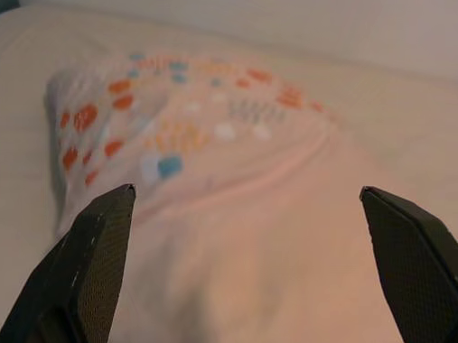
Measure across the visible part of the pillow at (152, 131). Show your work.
Real size ≈ 32.6 cm
Endpoints: (58, 149), (316, 102)
Apparent size = sqrt((316 - 58)^2 + (149 - 102)^2) = 262 px
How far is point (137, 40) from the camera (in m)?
0.864
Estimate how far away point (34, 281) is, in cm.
6.9
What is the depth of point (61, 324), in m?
0.066
